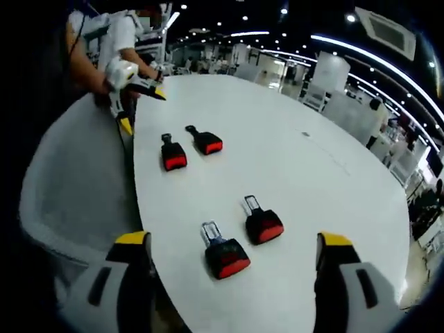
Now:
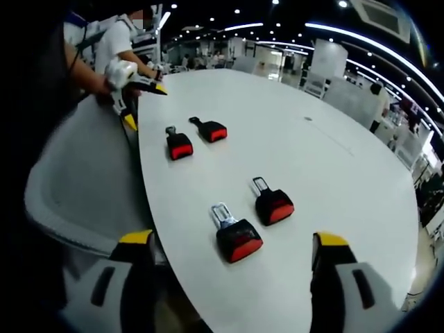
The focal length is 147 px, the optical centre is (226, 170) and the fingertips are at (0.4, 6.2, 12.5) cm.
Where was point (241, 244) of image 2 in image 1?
[229, 263]
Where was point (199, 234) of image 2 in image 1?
[189, 249]
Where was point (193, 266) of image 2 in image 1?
[182, 280]
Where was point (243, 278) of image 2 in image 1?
[231, 294]
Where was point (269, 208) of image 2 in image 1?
[259, 228]
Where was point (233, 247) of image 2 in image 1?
[221, 264]
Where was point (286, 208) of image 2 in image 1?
[276, 229]
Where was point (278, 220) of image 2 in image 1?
[267, 240]
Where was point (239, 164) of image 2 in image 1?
[232, 180]
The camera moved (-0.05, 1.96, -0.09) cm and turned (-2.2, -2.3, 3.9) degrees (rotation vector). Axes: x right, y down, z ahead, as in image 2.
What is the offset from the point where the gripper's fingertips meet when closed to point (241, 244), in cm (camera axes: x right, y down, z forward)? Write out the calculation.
In image 1: (229, 263)
Lens distortion: too large to triangulate
Depth by eye ~ 16.6 cm
Right of the camera ~ 1.8 cm
Down from the camera ~ 9.2 cm
From the fingertips = (right, down, depth) - fingertips = (1.8, 9.2, 16.6) - (0.4, 6.2, 12.5) = (1.4, 3.0, 4.1) cm
If I closed now, would that point be between the fingertips? no
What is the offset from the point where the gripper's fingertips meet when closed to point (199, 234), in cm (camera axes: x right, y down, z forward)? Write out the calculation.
In image 1: (189, 249)
Lens distortion: too large to triangulate
Depth by eye ~ 19.5 cm
Right of the camera ~ -3.9 cm
Down from the camera ~ 9.2 cm
From the fingertips = (right, down, depth) - fingertips = (-3.9, 9.2, 19.5) - (0.4, 6.2, 12.5) = (-4.3, 3.0, 7.0) cm
If I closed now, would that point be between the fingertips? no
